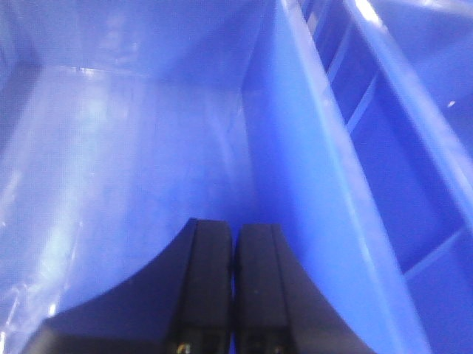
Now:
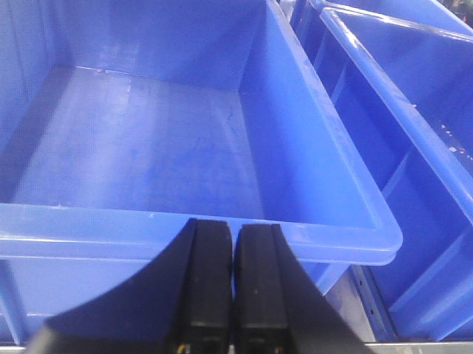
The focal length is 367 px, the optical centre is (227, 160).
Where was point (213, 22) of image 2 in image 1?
[209, 10]
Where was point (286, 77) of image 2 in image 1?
[300, 105]
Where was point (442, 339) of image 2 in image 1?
out of view
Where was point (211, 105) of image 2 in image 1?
[208, 111]
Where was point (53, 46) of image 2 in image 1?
[13, 43]
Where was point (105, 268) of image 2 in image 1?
out of view
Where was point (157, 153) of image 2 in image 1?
[138, 187]
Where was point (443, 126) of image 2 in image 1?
out of view
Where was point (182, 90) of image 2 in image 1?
[174, 92]
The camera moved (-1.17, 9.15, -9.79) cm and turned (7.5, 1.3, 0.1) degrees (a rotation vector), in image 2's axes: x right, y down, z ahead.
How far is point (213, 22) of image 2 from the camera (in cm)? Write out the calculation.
Match in image 1: (209, 10)
Lens distortion: small
Corrected for the turn = (209, 10) rotated by (-7.5, -1.3, -0.1) degrees = (201, 63)
Shift in y = 63 - 22 = 41 px
Pixels from centre = 63 - 160 = -97 px
Depth = (focal length · move down - pixels from centre · move ahead) / shift = (367 · 9.15 - (-97) · (-9.79)) / 41 = (3358.05 - 949.63) / 41 = 2408.42 / 41 = 58.7 cm
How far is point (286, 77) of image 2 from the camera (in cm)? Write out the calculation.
Match in image 1: (300, 105)
Lens distortion: small
Corrected for the turn = (300, 105) rotated by (-7.5, -1.3, -0.1) degrees = (291, 153)
Shift in y = 153 - 77 = 76 px
Pixels from centre = 153 - 160 = -7 px
Depth = (focal length · move down - pixels from centre · move ahead) / shift = (367 · 9.15 - (-7) · (-9.79)) / 76 = (3358.05 - 68.53) / 76 = 3289.52 / 76 = 43.3 cm
